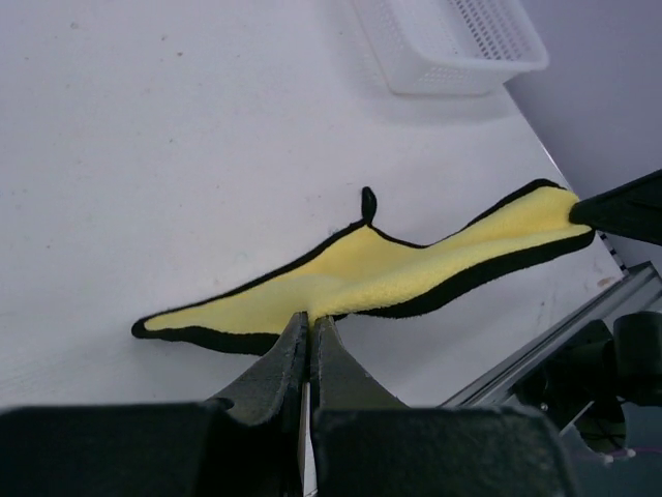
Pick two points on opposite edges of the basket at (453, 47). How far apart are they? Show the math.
Physical span ≈ 25.8 cm
Opposite edges: (372, 47), (543, 47)
Span in pixels = 543 - 372 = 171 px
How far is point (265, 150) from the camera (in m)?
0.468
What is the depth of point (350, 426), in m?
0.032
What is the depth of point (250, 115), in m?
0.479
